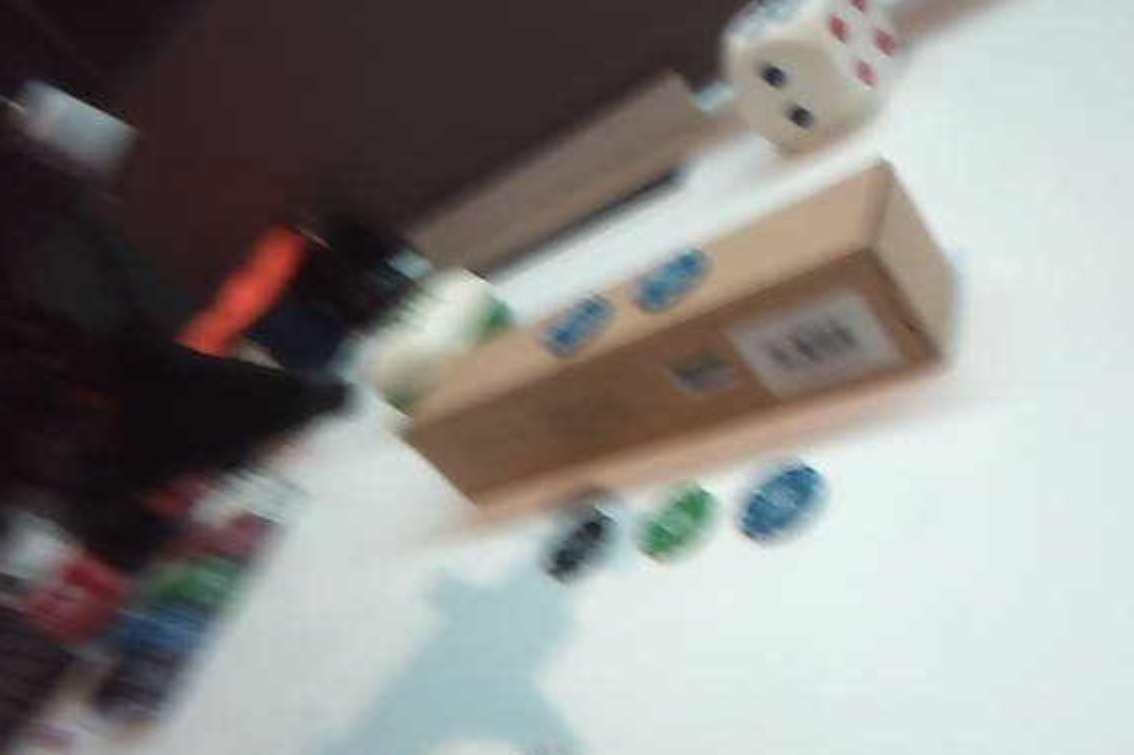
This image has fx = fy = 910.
For a two-finger grasp, how wide is the box? 8.5 centimeters
When you look at this photo, can you tell me which of the two, the large white die or the black chip, is positioned farther away from the camera that took it? the large white die
Distance of the box from the lens? 34.3 centimeters
